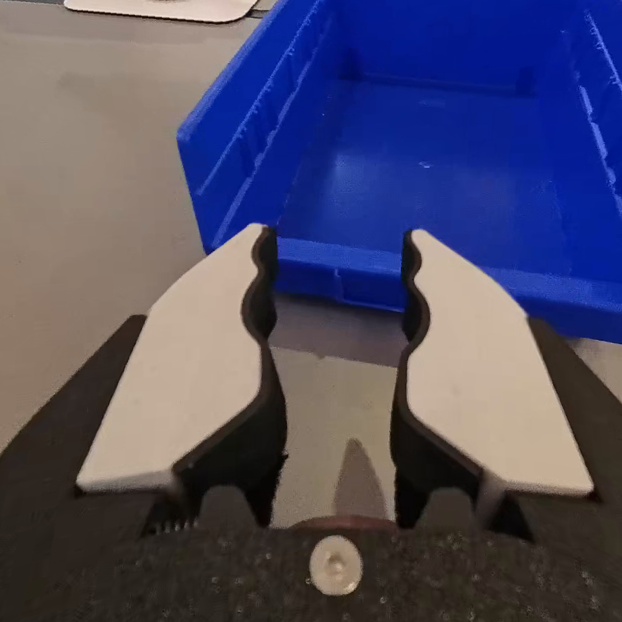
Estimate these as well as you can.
Query: Give me the depth of the surface at [285, 90].
Result: ~26.1 cm.
Query: What is the direct line distance between the surface at [185, 463] and the surface at [201, 14]?
Result: ~55.5 cm.
Query: Next, the distance between the surface at [126, 5] and the surface at [285, 90].
Result: ~38.1 cm.
Query: Who's farther from the camera here, the surface at [126, 5] or the surface at [4, 410]?
Result: The surface at [126, 5].
Query: Need depth of the surface at [185, 463] from the camera.
Result: ~6.7 cm.
Query: How far does the camera sit from the surface at [436, 408]?
Result: ~7.3 cm.
Query: Tell me the distance from the viewpoint to the surface at [201, 14].
Result: ~47.3 cm.
